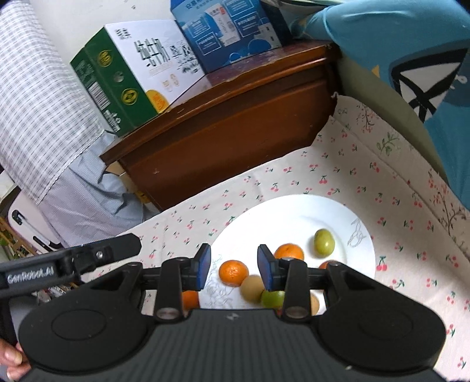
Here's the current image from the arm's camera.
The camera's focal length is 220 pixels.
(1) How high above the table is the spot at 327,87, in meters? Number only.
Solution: 0.092
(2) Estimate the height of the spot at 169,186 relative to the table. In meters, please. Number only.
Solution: 0.018
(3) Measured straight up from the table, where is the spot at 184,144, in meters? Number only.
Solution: 0.090
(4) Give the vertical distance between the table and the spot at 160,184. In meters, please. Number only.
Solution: 0.031
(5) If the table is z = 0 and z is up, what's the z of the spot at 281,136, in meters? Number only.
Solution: 0.031
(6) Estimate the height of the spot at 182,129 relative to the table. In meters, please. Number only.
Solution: 0.117
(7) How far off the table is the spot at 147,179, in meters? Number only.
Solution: 0.056
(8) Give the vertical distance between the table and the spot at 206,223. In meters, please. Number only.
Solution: 0.000
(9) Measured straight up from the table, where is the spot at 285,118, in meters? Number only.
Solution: 0.062
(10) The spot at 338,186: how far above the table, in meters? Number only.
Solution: 0.000
